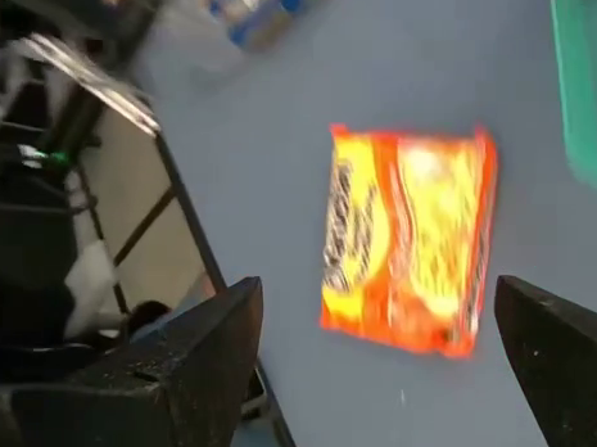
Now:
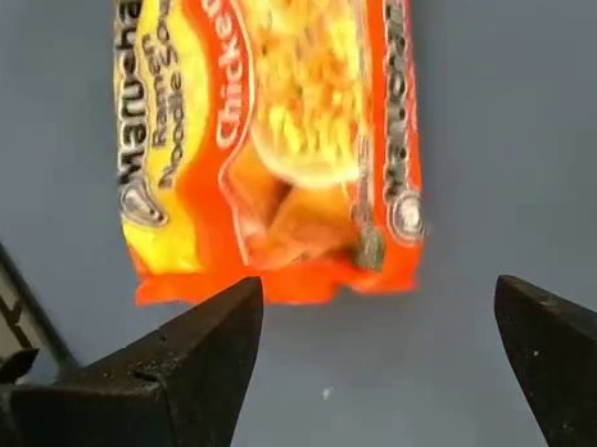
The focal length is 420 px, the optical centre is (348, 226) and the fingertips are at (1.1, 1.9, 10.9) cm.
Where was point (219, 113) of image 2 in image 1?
[389, 255]
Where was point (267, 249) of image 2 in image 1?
[403, 323]
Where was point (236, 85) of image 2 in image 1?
[401, 246]
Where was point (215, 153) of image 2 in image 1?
[383, 272]
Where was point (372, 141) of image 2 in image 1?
[466, 293]
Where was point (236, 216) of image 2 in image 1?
[390, 303]
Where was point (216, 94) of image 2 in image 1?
[389, 246]
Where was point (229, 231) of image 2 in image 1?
[381, 309]
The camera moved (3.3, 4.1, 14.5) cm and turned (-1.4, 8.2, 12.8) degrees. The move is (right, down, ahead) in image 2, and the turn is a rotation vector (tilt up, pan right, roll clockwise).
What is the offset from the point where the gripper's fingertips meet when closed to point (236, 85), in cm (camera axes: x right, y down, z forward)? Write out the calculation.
Same point in image 1: (401, 246)
Lens distortion: small
Corrected for the turn = (401, 246) rotated by (1.4, -8.2, -12.8) degrees = (343, 230)
Parallax in y = 230 - 85 = 145 px
Pixels from centre = 230 - 226 = 4 px
Depth = (focal length * move down - pixels from centre * move ahead) / parallax = (420 * 4.1 - 4 * 14.5) / 145 = (1722 - 58) / 145 = 1664 / 145 = 11.5 cm
Right of the camera = (x - centre x) * depth / focal length = (236 - 348) * 11.5 / 420 = -3.1 cm
Down from the camera = (y - centre y) * depth / focal length = (85 - 226) * 11.5 / 420 = -3.9 cm
From the fingertips = (right, down, depth) - fingertips = (-3.1, -3.9, 11.5) - (1.1, 1.9, 10.9) = (-4.2, -5.8, 0.6) cm
Between the fingers? no
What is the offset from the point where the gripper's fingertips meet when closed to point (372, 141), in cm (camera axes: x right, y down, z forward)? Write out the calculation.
Same point in image 1: (466, 293)
Lens distortion: small
Corrected for the turn = (466, 293) rotated by (1.4, -8.2, -12.8) degrees = (414, 260)
Parallax in y = 260 - 141 = 119 px
Pixels from centre = 260 - 226 = 34 px
Depth = (focal length * move down - pixels from centre * move ahead) / parallax = (420 * 4.1 - 34 * 14.5) / 119 = (1722 - 493) / 119 = 1229 / 119 = 10.3 cm
Right of the camera = (x - centre x) * depth / focal length = (372 - 348) * 10.3 / 420 = 0.6 cm
Down from the camera = (y - centre y) * depth / focal length = (141 - 226) * 10.3 / 420 = -2.1 cm
From the fingertips = (right, down, depth) - fingertips = (0.6, -2.1, 10.3) - (1.1, 1.9, 10.9) = (-0.5, -4.0, -0.6) cm
Between the fingers? no
